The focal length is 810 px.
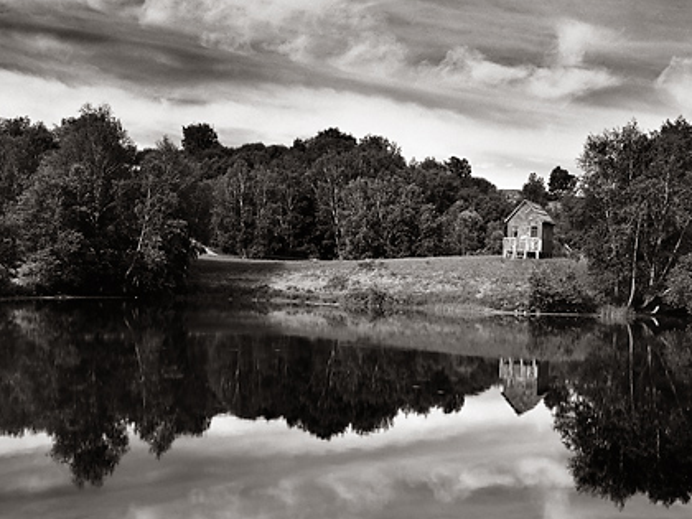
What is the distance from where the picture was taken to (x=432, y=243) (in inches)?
2843

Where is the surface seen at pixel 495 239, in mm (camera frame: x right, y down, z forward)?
(14225, -1879, 75942)

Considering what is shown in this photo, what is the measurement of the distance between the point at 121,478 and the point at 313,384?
851cm

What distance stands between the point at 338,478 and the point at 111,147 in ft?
148

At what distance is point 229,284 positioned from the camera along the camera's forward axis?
5667 cm

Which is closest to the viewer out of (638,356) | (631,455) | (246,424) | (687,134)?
(631,455)

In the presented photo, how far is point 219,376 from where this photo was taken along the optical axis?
1915 cm

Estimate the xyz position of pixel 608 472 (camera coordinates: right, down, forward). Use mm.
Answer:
(3531, 2857, 10560)

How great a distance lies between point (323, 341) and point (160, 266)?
24.2 m

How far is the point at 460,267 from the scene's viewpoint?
53947 mm

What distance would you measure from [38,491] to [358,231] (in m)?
62.7

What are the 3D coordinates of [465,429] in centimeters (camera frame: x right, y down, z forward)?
(210, 297, 1395)

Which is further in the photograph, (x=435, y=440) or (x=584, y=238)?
(x=584, y=238)

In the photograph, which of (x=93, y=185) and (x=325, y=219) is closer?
(x=93, y=185)

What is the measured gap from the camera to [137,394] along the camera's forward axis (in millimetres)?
16343

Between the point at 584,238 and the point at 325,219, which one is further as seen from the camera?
the point at 325,219

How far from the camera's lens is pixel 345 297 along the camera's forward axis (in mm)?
51330

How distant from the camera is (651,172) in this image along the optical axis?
137 ft

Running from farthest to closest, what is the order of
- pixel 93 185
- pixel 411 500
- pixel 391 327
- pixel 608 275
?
pixel 93 185, pixel 608 275, pixel 391 327, pixel 411 500

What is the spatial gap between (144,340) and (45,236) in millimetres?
22931

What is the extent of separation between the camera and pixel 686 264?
40.9 metres

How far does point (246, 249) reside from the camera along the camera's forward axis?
3098 inches

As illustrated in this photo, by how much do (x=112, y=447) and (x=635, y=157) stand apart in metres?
37.0
